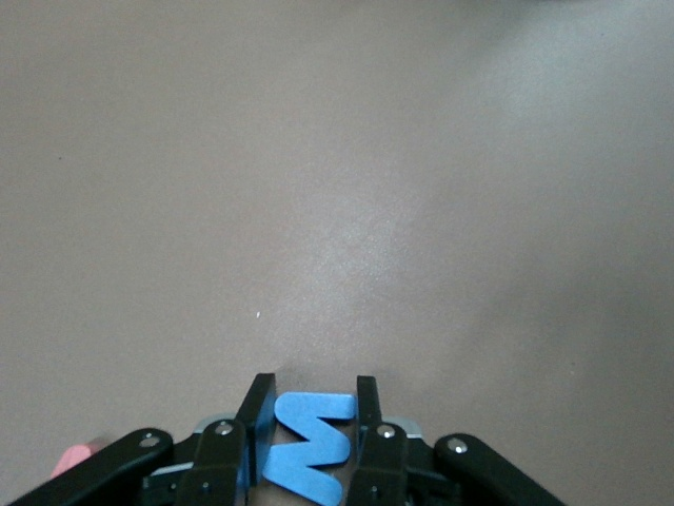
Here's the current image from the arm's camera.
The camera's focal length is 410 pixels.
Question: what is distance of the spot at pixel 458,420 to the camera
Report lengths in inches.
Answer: 6 in

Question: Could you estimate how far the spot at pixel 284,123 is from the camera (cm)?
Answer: 22 cm

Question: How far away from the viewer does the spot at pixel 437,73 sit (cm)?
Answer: 24 cm

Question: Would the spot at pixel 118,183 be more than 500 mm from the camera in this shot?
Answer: no

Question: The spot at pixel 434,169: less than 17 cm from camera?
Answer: no

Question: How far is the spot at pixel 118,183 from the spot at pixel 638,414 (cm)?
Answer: 26 cm

